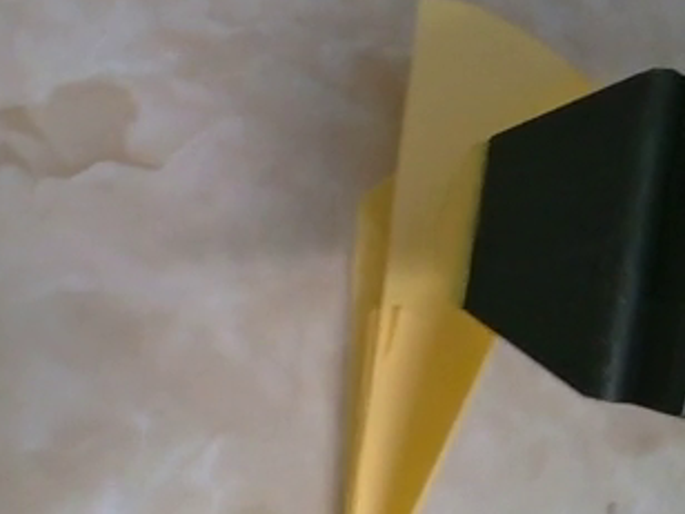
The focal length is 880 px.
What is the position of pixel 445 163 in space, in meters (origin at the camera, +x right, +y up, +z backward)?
(0.030, 0.028, -0.267)

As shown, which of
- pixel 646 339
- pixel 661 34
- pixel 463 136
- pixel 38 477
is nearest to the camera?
pixel 646 339

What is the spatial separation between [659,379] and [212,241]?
0.391ft

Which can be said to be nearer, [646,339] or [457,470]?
[646,339]

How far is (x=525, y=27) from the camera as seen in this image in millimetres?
345

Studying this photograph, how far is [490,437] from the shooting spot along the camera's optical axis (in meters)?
0.277

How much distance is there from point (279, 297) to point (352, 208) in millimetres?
41

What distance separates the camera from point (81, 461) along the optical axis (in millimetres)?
199

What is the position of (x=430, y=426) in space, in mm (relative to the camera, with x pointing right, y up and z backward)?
(24, -48, -255)

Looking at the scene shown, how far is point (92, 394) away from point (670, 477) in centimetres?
21.1

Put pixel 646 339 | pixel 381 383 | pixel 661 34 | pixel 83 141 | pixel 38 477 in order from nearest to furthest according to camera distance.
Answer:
pixel 646 339, pixel 38 477, pixel 83 141, pixel 381 383, pixel 661 34

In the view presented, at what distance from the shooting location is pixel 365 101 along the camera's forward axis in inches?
11.21

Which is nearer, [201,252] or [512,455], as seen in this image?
[201,252]

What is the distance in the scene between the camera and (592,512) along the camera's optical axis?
0.295m

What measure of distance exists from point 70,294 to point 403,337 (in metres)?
0.095

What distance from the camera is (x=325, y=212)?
0.262 meters

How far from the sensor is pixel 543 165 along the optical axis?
0.180 metres

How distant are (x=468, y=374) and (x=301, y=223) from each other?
0.215 ft

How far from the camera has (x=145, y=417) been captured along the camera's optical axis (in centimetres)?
21.1

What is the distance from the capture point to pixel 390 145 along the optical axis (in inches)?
11.24

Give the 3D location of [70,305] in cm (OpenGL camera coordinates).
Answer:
(-6.6, -1.2, -20.7)

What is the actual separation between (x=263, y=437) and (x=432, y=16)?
14.1cm

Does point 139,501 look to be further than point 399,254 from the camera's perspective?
No
